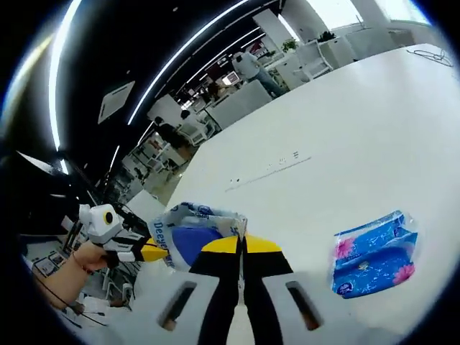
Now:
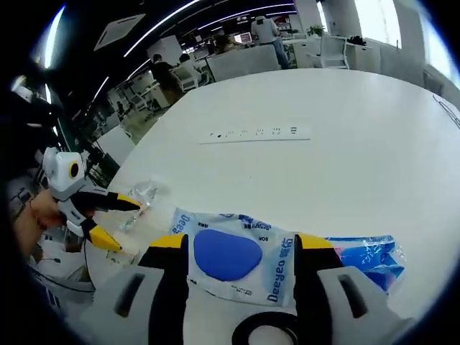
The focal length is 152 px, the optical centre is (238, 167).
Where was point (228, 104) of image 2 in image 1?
[238, 149]
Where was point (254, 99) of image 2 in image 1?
[258, 138]
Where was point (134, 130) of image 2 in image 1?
[159, 192]
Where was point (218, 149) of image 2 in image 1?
[241, 190]
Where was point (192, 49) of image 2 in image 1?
[189, 102]
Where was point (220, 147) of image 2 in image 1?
[242, 189]
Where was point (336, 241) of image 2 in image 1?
[349, 233]
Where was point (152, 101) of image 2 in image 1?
[167, 161]
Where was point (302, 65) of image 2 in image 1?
[292, 83]
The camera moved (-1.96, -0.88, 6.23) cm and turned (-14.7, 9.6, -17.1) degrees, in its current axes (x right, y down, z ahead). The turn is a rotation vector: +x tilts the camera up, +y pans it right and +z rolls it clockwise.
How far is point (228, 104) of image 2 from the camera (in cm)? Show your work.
In image 1: (238, 149)
Lens distortion: small
Without the rotation = (238, 149) rotated by (14.7, -9.6, 17.1) degrees = (224, 104)
Shift in x = 224 - 228 = -4 px, too small to triangulate
Depth by eye ≈ 53.9 cm
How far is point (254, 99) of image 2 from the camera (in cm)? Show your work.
In image 1: (258, 138)
Lens distortion: too large to triangulate
Depth by eye ≈ 50.3 cm
